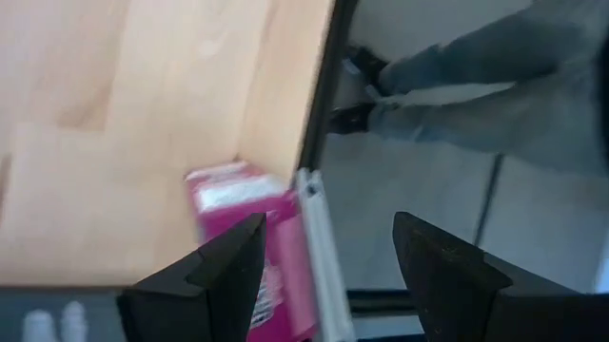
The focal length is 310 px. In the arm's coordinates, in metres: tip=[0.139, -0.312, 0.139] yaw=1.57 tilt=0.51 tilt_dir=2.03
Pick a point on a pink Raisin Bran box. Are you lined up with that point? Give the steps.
Pink Raisin Bran box: at (235, 191)
Spot straight below the gripper: (292, 205)
Offset right in the image ≈ -0.023 m
Offset up in the image ≈ 0.007 m
Image right, in the arm's axes = (cos(yaw), sin(yaw)) = (cos(1.57), sin(1.57)) = (0.001, 1.000)
Image up, in the arm's axes = (-sin(yaw), cos(yaw)) = (-1.000, 0.001)
Move = offset right · image right + offset up · image up = -0.023 · (0.001, 1.000) + 0.007 · (-1.000, 0.001) = (-0.007, -0.023) m
Goal = tip + move = (0.139, -0.312) + (-0.007, -0.023) = (0.132, -0.335) m
Distance to move = √((-0.007)² + (-0.023)²) = 0.024 m
Lined up (within 0.02 m)? 0.024 ≥ 0.02, so no
